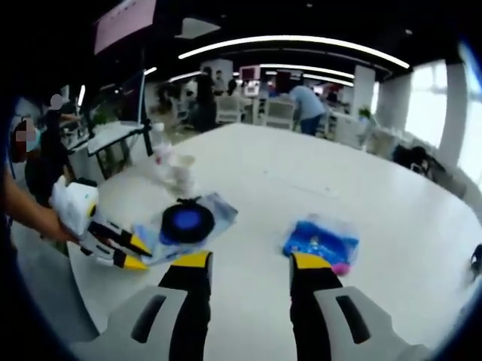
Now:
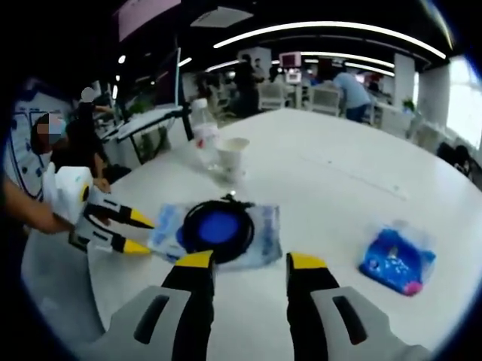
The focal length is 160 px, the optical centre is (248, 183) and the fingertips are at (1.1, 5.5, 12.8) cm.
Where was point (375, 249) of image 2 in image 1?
[296, 237]
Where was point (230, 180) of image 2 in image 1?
[181, 190]
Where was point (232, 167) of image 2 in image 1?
[182, 179]
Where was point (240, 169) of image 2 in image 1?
[189, 181]
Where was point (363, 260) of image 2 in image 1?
[284, 246]
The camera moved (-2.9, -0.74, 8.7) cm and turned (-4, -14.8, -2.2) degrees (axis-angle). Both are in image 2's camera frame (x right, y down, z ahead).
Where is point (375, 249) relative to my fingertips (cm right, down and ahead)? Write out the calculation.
In image 1: (296, 237)
Lens distortion: too large to triangulate
Depth ≈ 15.7 cm
Right of the camera ≈ 17.9 cm
Down from the camera ≈ 9.3 cm
Offset = (right, down, depth) − fingertips = (17.9, 9.3, 15.7) − (1.1, 5.5, 12.8) = (16.8, 3.8, 2.9) cm
Between the fingers? no
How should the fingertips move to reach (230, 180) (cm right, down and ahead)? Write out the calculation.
In image 1: (181, 190)
Lens distortion: small
With the camera's turn undone = (181, 190) rotated by (4, 14.8, 2.2) degrees = (226, 177)
Shift in x = 226 − 230 = -4 px, too small to triangulate
Depth ≈ 34.3 cm
Right of the camera = (x − centre x) × depth / focal length = (230 − 248) × 34.3 / 160 = -3.9 cm
Down from the camera = (y − centre y) × depth / focal length = (180 − 183) × 34.3 / 160 = -0.6 cm
Offset = (right, down, depth) − fingertips = (-3.9, -0.6, 34.3) − (1.1, 5.5, 12.8) = (-5.0, -6.1, 21.5) cm
Between the fingers? no
